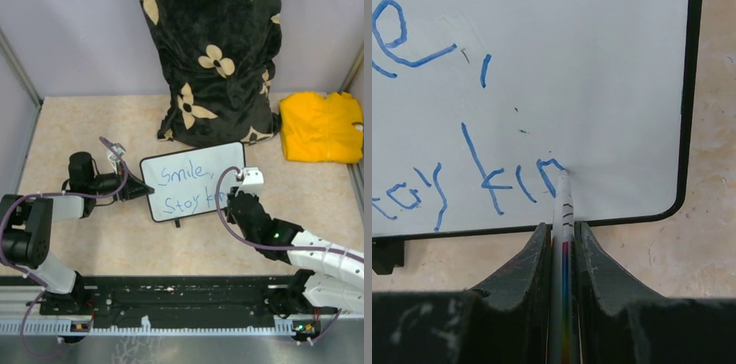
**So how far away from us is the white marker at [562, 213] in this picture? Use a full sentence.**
The white marker at [562, 213] appears at a camera distance of 15.1 cm.

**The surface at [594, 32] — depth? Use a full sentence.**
The surface at [594, 32] has a depth from the camera of 15.0 cm.

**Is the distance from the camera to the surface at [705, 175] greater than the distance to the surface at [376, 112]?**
Yes.

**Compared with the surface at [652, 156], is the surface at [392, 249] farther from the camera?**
Yes.

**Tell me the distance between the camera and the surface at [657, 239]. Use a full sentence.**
The range from the camera to the surface at [657, 239] is 24.8 cm.

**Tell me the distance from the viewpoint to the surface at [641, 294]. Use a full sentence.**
The surface at [641, 294] lies at roughly 6.9 cm from the camera.

